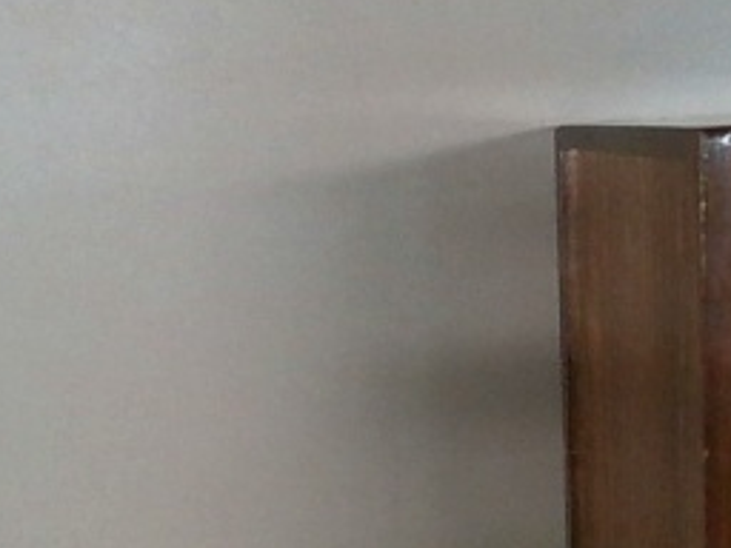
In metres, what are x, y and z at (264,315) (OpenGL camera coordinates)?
(-0.055, -0.022, -0.592)

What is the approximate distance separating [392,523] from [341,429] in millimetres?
61

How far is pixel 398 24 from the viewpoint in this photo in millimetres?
577

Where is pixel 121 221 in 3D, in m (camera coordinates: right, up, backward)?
(-0.129, 0.028, -0.581)

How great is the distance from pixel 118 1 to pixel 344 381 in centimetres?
23.2

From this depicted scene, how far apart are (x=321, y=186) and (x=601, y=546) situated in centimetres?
23.1

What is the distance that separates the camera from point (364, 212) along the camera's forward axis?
589 millimetres

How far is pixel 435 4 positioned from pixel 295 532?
29.4cm

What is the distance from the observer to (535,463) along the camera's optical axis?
2.009ft

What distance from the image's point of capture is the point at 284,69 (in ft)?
1.89

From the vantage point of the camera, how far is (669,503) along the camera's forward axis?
436mm

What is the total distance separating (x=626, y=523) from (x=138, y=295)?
0.896 ft

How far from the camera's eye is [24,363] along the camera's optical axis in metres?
0.59

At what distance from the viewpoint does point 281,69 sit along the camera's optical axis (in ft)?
1.89

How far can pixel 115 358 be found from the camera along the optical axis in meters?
0.59

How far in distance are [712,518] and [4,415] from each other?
374 millimetres

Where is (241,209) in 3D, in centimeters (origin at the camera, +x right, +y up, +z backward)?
(-6.6, 3.4, -58.5)

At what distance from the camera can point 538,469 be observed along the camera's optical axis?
0.61 m
